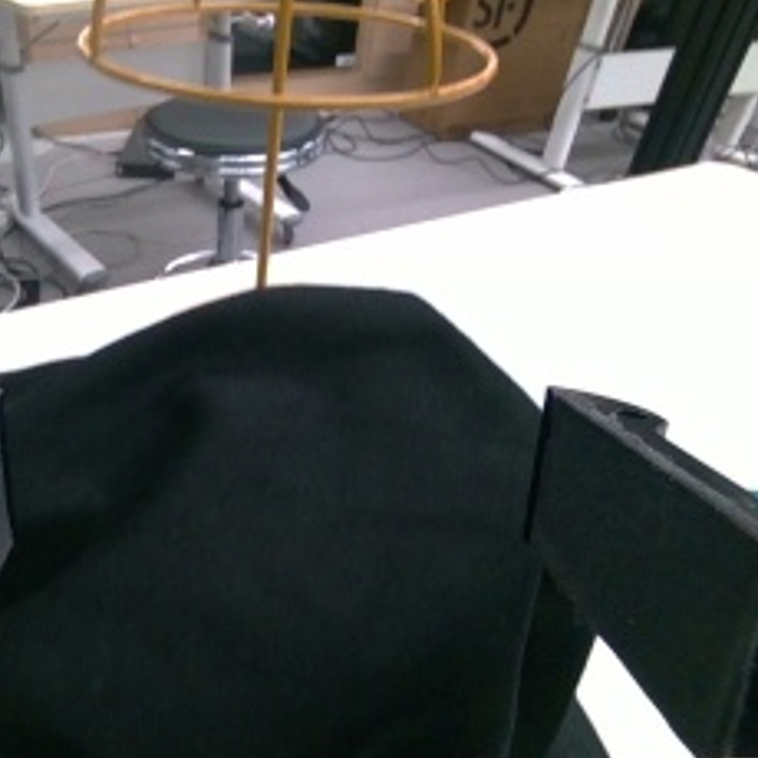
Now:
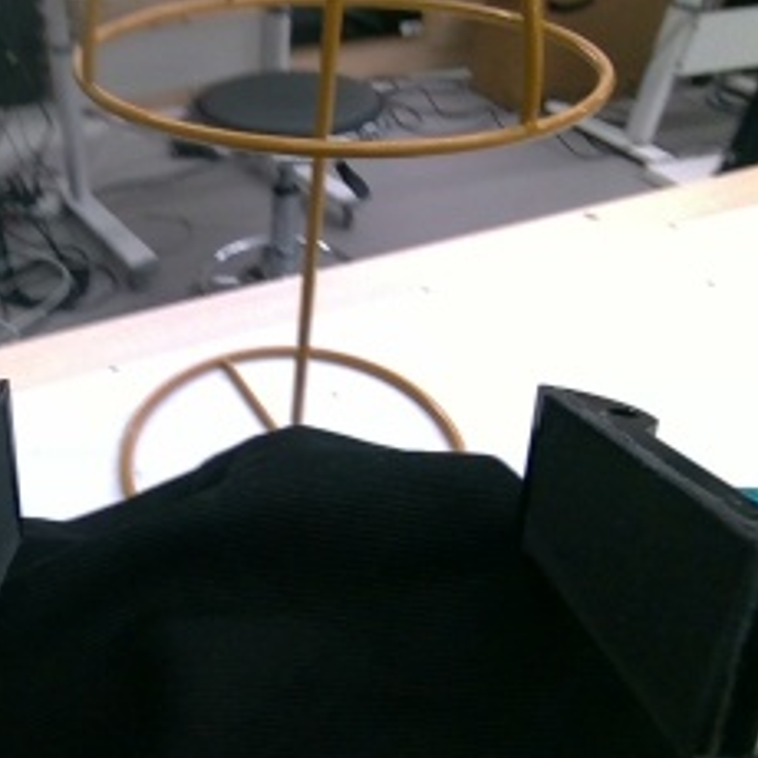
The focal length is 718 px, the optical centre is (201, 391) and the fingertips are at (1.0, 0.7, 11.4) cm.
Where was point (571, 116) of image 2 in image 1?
[468, 86]
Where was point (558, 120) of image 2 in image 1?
[457, 88]
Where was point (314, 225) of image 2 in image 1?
[267, 217]
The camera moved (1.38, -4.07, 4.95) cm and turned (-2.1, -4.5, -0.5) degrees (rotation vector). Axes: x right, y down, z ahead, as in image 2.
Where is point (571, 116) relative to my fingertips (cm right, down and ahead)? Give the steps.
Match in image 1: (468, 86)
Lens distortion: small
Without the rotation = (468, 86) rotated by (2.1, 4.5, 0.5) degrees = (542, 46)
Parallax in y = 46 - 116 = -70 px
Pixels from centre = 46 - 391 = -345 px
Depth = (focal length * move down - pixels from centre * move ahead) / parallax = (718 * (-4.07) - (-345) * 4.95) / (-70) = (-2922.26 - (-1707.75)) / (-70) = -1214.51 / (-70) = 17.4 cm
Right of the camera = (x - centre x) * depth / focal length = (571 - 201) * 17.4 / 718 = 9.0 cm
Down from the camera = (y - centre y) * depth / focal length = (116 - 391) * 17.4 / 718 = -6.7 cm
Offset = (right, down, depth) - fingertips = (9.0, -6.7, 17.4) - (1.0, 0.7, 11.4) = (8.0, -7.4, 6.0) cm
Between the fingers? no
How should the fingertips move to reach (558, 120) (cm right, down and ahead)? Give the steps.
Match in image 1: (457, 88)
Lens distortion: small
Without the rotation = (457, 88) rotated by (2.1, 4.5, 0.5) degrees = (530, 49)
Parallax in y = 49 - 120 = -71 px
Pixels from centre = 49 - 391 = -342 px
Depth = (focal length * move down - pixels from centre * move ahead) / parallax = (718 * (-4.07) - (-342) * 4.95) / (-71) = (-2922.26 - (-1692.9)) / (-71) = -1229.36 / (-71) = 17.3 cm
Right of the camera = (x - centre x) * depth / focal length = (558 - 201) * 17.3 / 718 = 8.6 cm
Down from the camera = (y - centre y) * depth / focal length = (120 - 391) * 17.3 / 718 = -6.5 cm
Offset = (right, down, depth) - fingertips = (8.6, -6.5, 17.3) - (1.0, 0.7, 11.4) = (7.6, -7.2, 5.9) cm
Between the fingers? no
